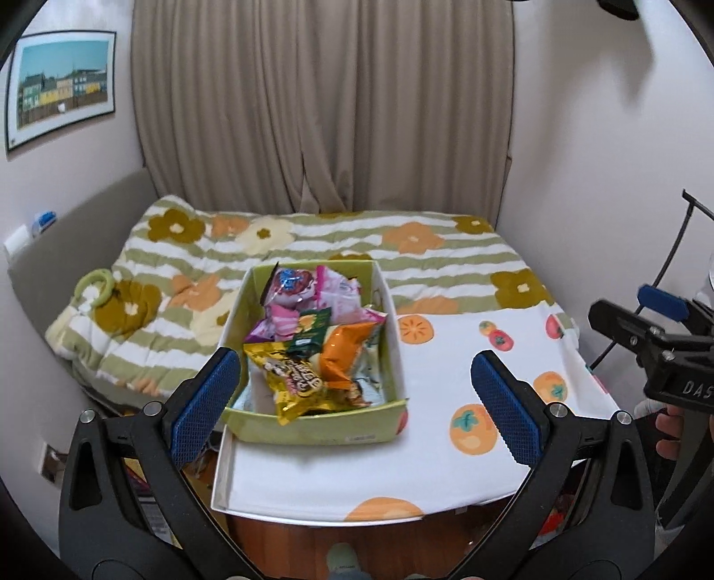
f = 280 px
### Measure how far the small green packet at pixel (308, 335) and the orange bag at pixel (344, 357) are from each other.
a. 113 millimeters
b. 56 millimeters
b

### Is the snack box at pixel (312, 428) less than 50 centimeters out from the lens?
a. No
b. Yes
b

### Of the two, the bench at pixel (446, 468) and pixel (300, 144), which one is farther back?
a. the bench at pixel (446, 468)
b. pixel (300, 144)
b

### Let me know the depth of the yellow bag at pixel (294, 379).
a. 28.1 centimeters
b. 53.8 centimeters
a

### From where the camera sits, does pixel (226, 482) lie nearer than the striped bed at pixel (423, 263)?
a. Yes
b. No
a

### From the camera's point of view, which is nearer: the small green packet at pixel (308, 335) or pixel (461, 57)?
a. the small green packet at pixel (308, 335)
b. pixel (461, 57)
a

